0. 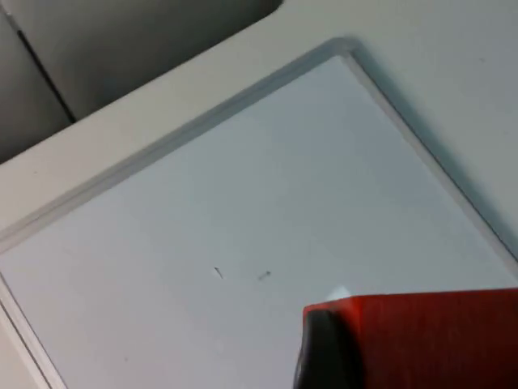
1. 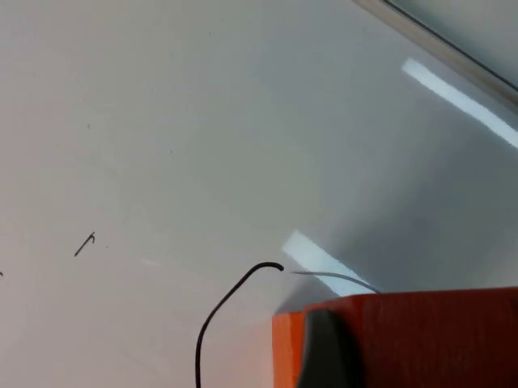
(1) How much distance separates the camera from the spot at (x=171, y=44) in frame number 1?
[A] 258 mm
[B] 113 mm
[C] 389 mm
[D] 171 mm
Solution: [A] 258 mm
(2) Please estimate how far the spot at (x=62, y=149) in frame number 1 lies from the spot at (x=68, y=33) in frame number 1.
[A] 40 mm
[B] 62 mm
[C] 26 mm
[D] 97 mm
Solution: [B] 62 mm
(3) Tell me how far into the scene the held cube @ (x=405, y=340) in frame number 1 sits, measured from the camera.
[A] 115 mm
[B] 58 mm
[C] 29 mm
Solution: [A] 115 mm
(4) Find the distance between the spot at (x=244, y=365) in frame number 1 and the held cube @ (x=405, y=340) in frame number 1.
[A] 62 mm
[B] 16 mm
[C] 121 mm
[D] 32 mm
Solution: [C] 121 mm
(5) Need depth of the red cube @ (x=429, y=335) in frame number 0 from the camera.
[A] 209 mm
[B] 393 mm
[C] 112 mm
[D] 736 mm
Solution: [C] 112 mm
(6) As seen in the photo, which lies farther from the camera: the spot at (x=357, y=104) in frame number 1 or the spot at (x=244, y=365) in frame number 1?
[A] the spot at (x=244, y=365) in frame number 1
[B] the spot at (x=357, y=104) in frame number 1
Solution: [B] the spot at (x=357, y=104) in frame number 1
